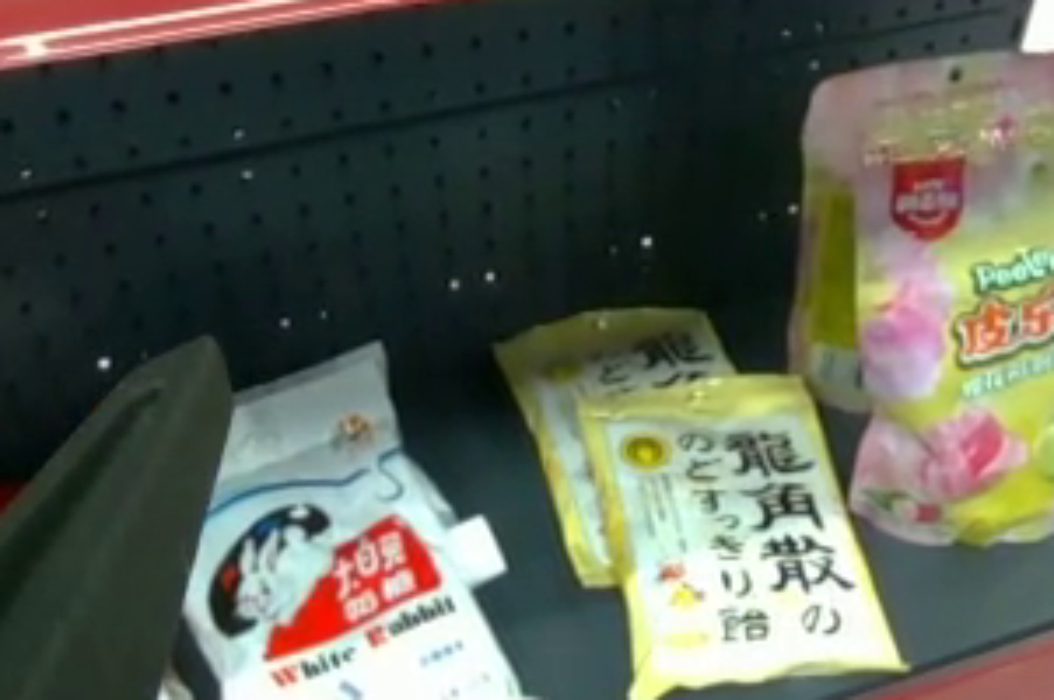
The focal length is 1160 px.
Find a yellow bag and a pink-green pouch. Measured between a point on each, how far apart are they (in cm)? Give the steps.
Yellow bag: pixel (754, 544), depth ≈ 57.3 cm
Pink-green pouch: pixel (985, 313), depth ≈ 52.9 cm
Difference in the image plane ≈ 14.9 cm
Depth difference = 57.3 − 52.9 = 4.4 cm
Straight-line distance = √(difference in the image plane² + depth difference²) = √(14.9² + 4.4²) = 15.5 cm
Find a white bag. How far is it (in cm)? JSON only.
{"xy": [334, 645], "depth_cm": 51.8}
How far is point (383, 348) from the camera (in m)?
0.673
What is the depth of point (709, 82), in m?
0.649
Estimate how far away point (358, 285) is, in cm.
64.8
